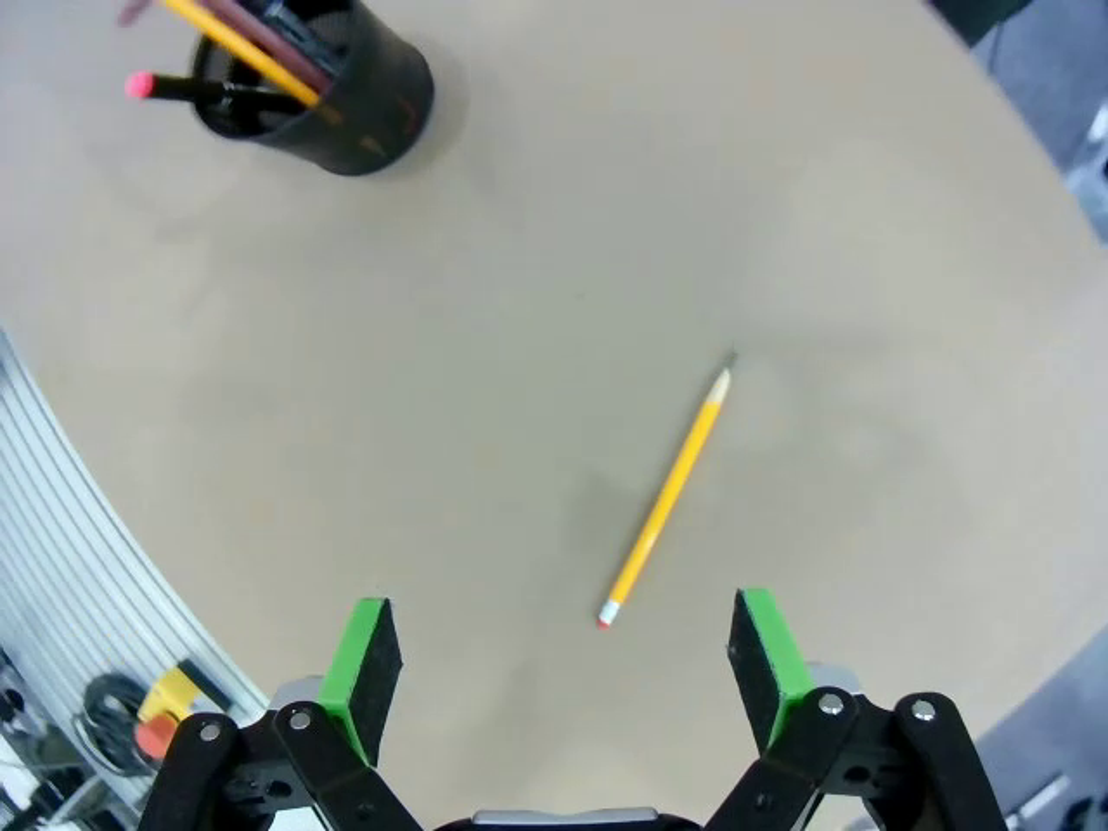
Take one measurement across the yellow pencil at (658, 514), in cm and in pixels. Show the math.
Physical size ≈ 15.6 cm
Edges: (602, 629), (733, 363)
Size in pixels = sqrt((733 - 602)^2 + (629 - 363)^2) = 297 px
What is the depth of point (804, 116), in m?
0.270
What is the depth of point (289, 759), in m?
0.087
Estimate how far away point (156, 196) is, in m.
0.325
